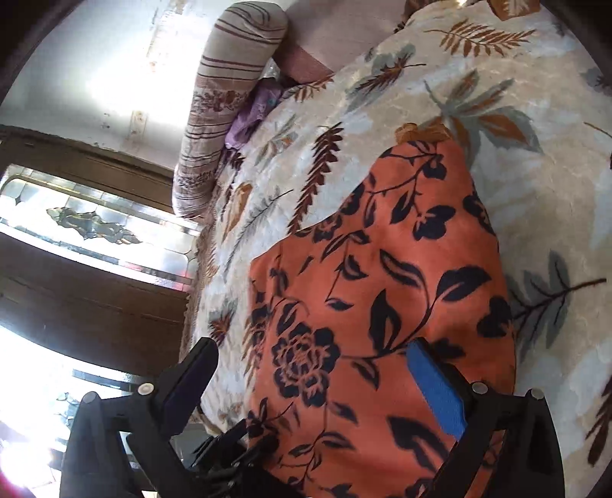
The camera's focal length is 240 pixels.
Of the point at (x=371, y=173) and the point at (x=171, y=397), the one nearer the lens is the point at (x=171, y=397).
Of the point at (x=360, y=120) and the point at (x=135, y=348), the one nearer the lens is the point at (x=360, y=120).
Of the point at (x=115, y=247) and the point at (x=291, y=85), the one nearer the lens is the point at (x=291, y=85).
The z-distance from the camera to the point at (x=397, y=354) is 0.12 m.
Measured in 3D, the distance from the point at (x=135, y=348) to the point at (x=171, y=397) is 1.05 m.
